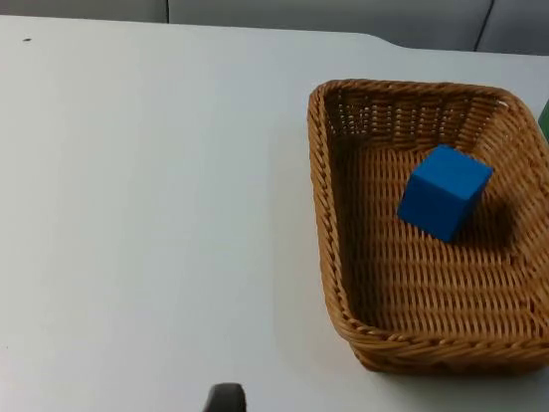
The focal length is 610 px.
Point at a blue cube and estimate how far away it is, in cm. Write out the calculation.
Pixel: (445, 192)
Endpoints: (422, 229), (463, 153)
Apparent size = sqrt((463 - 422)**2 + (229 - 153)**2) = 86 px
True size ~ 7.0 cm
Depth = focal length * true size / apparent size = 610 * 7.0 / 86 = 49.7 cm
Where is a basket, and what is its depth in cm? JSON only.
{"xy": [430, 289], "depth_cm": 48.7}
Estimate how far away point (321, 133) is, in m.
0.529
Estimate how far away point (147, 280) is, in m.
0.497
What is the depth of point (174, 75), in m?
0.692
